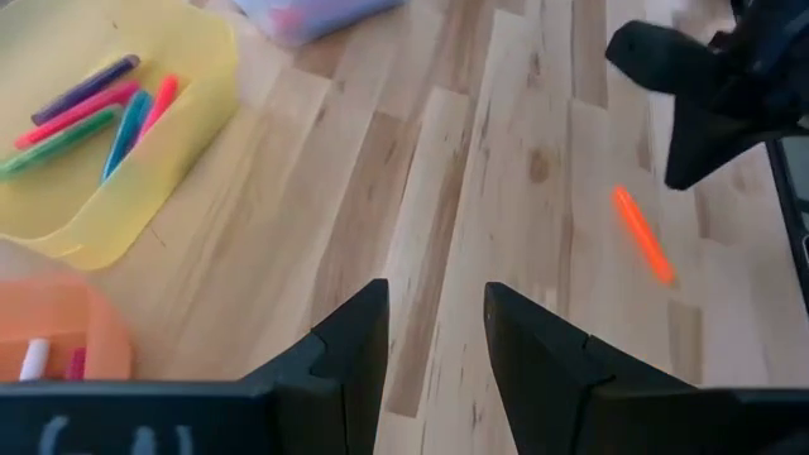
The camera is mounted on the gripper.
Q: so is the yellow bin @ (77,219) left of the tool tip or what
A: yes
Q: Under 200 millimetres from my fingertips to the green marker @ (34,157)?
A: no
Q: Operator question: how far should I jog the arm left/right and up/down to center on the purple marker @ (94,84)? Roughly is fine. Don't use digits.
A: two hundred forty-two millimetres left; fifty-six millimetres up
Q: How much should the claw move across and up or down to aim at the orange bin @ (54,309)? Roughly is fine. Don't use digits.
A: one hundred ninety-five millimetres left; fifty-five millimetres down
